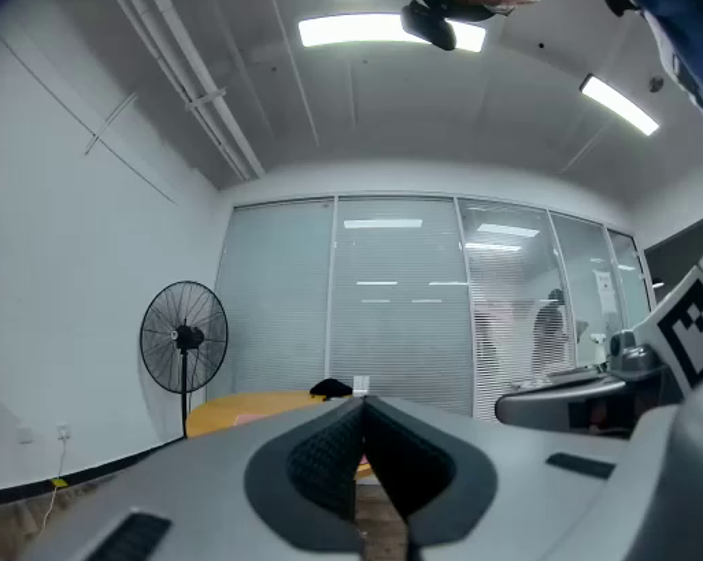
### Find any table. Give the pixel, then the depth in cm.
(240, 411), 70.3 cm

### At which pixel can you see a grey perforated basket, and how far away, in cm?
not in frame

